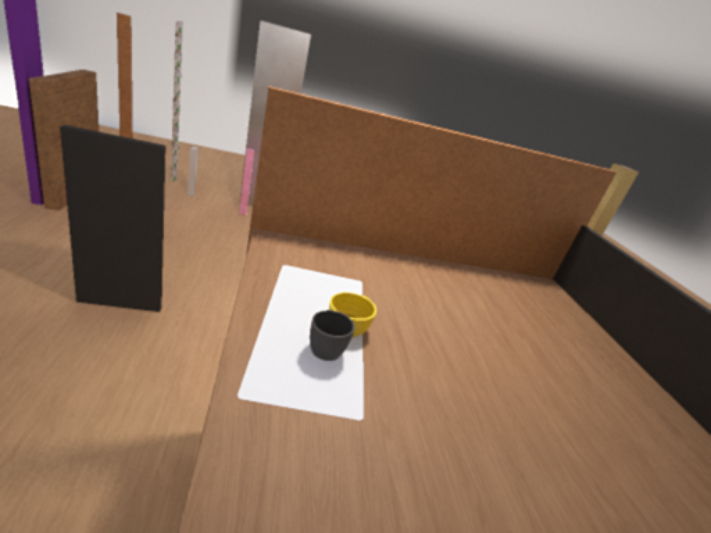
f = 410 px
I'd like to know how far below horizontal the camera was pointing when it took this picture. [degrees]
27
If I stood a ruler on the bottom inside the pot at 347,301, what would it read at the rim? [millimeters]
51
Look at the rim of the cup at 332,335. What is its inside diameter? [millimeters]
78
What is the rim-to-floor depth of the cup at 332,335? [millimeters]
67
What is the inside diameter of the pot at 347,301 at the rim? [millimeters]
95
